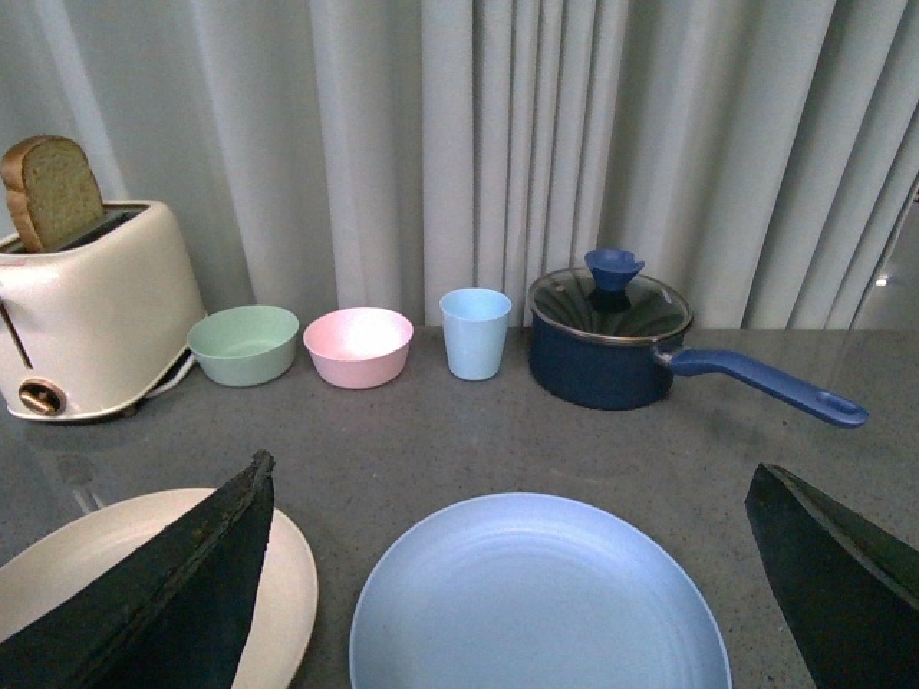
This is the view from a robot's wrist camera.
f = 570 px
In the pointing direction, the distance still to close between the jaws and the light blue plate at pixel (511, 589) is 7 in.
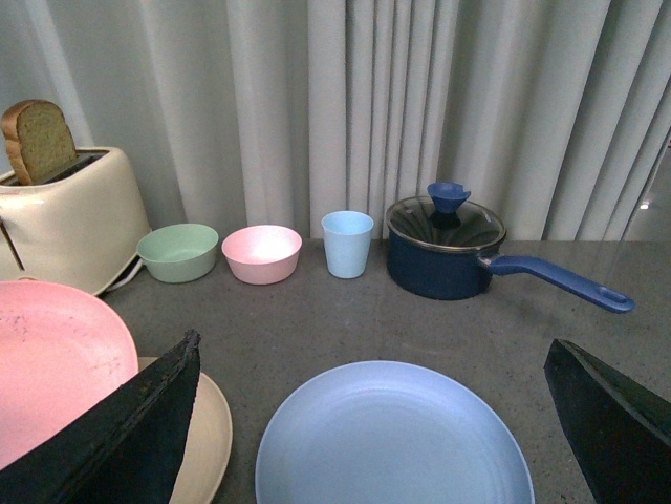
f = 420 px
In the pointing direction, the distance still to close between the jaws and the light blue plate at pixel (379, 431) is 7 in.
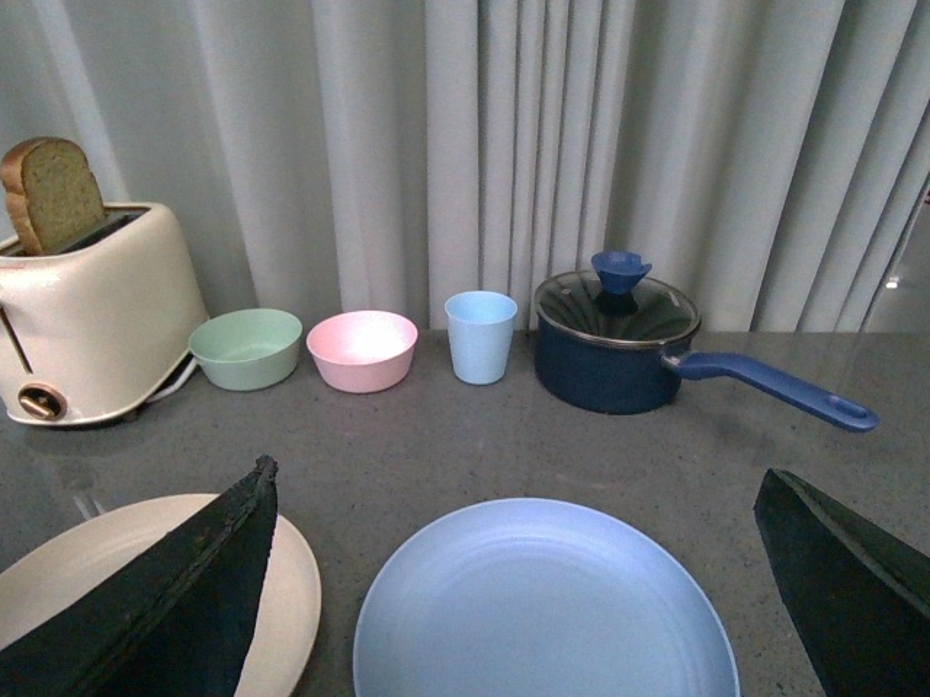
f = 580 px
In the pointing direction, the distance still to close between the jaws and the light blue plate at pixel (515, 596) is 7 in.
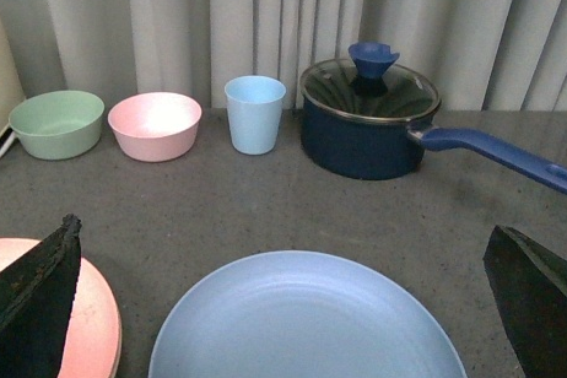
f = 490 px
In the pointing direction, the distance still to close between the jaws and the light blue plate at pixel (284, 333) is 7 in.
